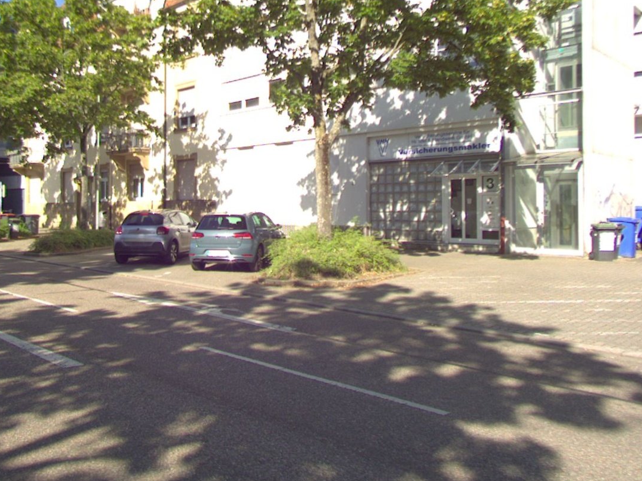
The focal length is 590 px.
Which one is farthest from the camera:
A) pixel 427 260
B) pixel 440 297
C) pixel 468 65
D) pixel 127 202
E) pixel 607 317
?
pixel 127 202

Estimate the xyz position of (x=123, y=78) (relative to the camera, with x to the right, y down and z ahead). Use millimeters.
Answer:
(-7120, -5723, 20463)

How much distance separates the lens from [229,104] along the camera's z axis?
84.1ft

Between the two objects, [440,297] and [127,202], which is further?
[127,202]

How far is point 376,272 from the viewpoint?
13.6m

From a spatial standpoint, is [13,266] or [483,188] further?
[483,188]

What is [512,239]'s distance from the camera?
1806 centimetres

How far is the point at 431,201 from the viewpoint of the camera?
785 inches

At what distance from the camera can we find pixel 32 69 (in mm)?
20408

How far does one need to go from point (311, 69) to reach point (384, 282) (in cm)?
501

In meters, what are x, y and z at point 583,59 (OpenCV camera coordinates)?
(7.75, -5.31, 18.80)

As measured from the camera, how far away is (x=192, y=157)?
1069 inches

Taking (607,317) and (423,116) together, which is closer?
(607,317)

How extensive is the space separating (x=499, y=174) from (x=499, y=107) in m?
1.92

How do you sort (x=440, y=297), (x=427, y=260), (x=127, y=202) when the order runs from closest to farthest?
(x=440, y=297) < (x=427, y=260) < (x=127, y=202)

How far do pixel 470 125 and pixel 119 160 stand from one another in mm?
19142

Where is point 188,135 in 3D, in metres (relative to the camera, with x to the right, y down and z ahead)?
(-6.23, -4.84, 27.26)

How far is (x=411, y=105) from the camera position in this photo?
19.9m

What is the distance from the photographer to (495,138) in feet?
60.6

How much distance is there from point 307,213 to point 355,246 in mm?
9355

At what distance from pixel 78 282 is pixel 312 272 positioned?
5.07 metres

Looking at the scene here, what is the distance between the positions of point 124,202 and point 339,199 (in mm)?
14259

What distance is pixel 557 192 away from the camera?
56.9ft
